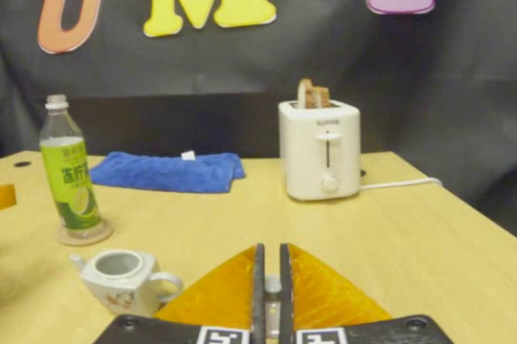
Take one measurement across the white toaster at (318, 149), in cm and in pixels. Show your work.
Actual size ≈ 13.4 cm
Edges: (279, 151), (360, 148)
Size in the image = √((360 - 279)² + (151 - 148)²) = 81 px
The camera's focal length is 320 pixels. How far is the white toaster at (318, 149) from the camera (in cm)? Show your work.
Depth = focal length · actual size / size in the image = 320 · 13.4 / 81 = 52.9 cm
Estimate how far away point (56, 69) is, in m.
0.859
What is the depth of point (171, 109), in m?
0.814
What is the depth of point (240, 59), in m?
0.758
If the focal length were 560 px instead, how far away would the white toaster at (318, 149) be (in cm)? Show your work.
Depth = focal length · actual size / size in the image = 560 · 13.4 / 81 = 92.6 cm
